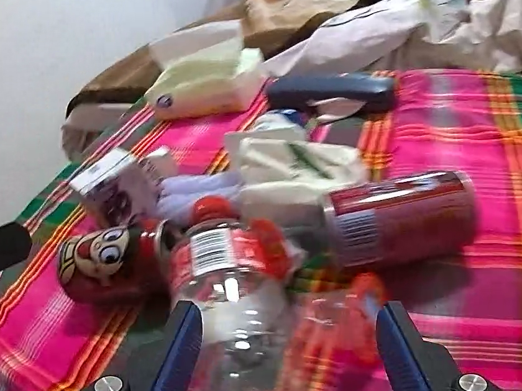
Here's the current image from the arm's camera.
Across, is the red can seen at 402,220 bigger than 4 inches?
No.
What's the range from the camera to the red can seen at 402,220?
7.7 inches.
